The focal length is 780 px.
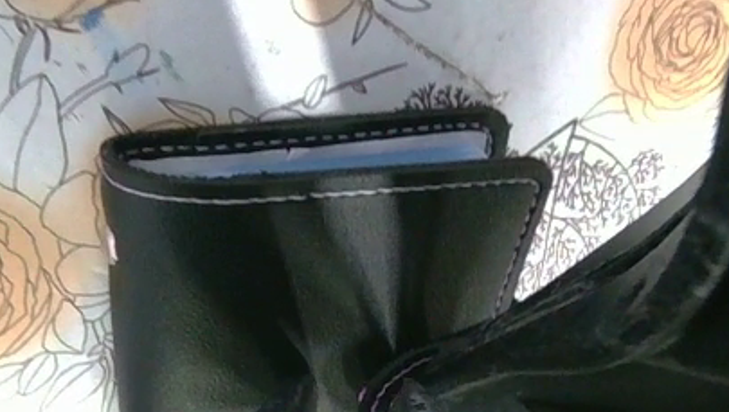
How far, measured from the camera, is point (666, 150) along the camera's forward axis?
6.68 inches

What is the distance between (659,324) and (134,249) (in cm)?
8.1

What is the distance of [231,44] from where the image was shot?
0.13 m

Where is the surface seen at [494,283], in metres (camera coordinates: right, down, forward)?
(0.025, 0.015, 0.148)

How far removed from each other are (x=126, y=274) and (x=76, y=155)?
2.1 centimetres

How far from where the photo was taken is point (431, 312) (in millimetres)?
145

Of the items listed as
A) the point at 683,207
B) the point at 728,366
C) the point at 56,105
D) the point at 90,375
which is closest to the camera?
the point at 728,366

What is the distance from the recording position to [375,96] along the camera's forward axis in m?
0.14

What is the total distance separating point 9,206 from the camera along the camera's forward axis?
0.413ft

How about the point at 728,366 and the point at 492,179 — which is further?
the point at 492,179

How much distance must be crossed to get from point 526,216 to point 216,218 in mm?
57

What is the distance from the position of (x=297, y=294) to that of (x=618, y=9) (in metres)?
0.08

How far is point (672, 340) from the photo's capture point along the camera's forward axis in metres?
0.07

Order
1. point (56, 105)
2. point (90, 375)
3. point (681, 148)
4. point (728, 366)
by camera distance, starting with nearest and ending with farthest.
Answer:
point (728, 366), point (56, 105), point (90, 375), point (681, 148)

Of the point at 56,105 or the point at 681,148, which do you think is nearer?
the point at 56,105

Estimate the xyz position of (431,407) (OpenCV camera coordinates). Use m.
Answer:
(0.011, 0.032, 0.121)

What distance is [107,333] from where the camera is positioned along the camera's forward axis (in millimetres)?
144

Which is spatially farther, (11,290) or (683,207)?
(11,290)

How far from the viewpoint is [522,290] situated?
17.5 cm

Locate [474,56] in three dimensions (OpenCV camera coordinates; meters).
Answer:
(0.020, -0.026, 0.142)

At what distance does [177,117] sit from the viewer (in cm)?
12.9

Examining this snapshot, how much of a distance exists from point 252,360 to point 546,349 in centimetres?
5.7

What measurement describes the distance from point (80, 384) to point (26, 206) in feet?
0.13
